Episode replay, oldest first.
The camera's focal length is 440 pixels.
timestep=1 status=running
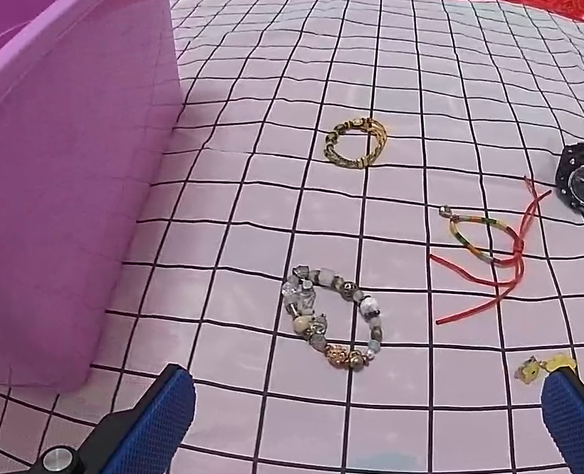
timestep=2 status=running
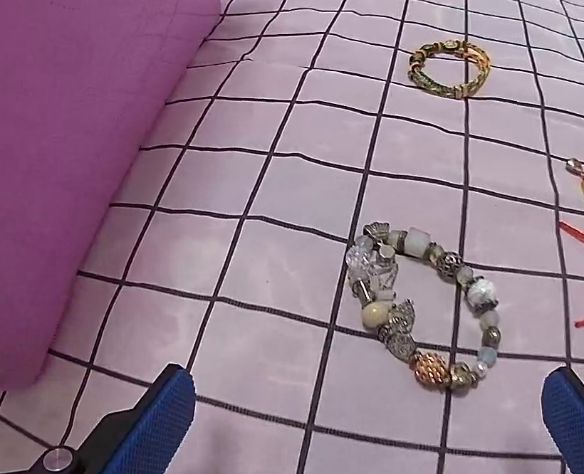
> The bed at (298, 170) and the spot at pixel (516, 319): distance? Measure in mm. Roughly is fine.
I get 117mm.
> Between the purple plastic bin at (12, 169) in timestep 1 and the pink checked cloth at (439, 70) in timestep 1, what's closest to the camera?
The purple plastic bin, it seems.
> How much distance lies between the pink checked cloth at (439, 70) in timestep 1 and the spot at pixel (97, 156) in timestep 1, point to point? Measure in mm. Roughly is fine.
Roughly 358mm in a straight line.
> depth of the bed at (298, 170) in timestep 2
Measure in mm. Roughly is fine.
About 202mm from the camera.
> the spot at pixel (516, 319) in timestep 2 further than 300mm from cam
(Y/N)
N.
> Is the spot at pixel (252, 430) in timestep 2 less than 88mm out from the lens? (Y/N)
N.
